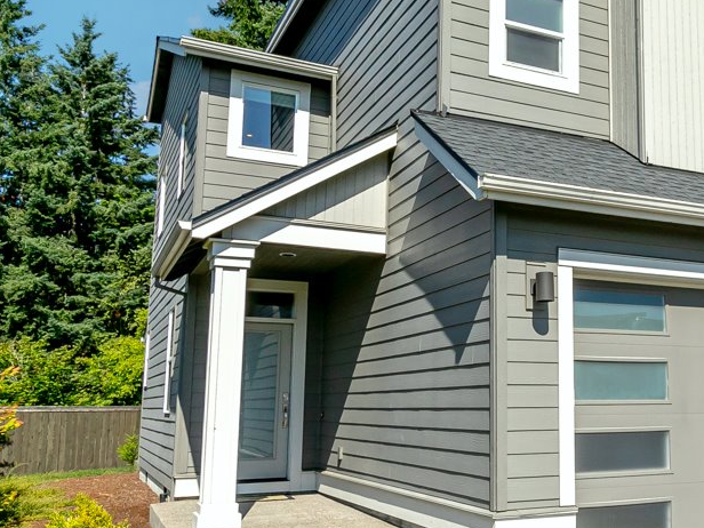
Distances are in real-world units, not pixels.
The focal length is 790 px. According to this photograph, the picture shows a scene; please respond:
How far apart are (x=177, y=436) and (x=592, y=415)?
19.9ft

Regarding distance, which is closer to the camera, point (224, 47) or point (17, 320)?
point (224, 47)

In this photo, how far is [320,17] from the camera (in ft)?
42.2

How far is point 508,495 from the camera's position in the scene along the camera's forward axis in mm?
6056

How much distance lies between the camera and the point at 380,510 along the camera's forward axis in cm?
830

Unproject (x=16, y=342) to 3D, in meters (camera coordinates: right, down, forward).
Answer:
(-9.32, 2.28, 24.38)

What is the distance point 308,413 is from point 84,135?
1993 cm

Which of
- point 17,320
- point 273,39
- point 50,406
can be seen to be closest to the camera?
point 273,39

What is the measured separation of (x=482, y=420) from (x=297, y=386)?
4.66 meters

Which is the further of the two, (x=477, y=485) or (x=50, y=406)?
(x=50, y=406)

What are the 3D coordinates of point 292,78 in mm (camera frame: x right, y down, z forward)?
(-756, -2634, 11527)

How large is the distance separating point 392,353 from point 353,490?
1.85 metres

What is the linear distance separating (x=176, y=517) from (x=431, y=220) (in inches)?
171

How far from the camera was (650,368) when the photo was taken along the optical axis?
679 cm

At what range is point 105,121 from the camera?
93.7ft

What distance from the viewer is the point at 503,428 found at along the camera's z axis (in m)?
6.12

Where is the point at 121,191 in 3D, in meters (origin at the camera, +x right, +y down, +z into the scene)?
(-7.30, -2.36, 27.59)

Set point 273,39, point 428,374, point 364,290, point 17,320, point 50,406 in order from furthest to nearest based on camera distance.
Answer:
point 17,320 → point 50,406 → point 273,39 → point 364,290 → point 428,374

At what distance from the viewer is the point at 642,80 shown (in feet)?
26.4

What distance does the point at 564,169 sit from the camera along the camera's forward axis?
22.3ft

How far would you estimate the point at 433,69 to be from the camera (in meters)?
8.15

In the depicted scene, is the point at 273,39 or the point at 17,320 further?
the point at 17,320

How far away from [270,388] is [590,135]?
5.34 metres
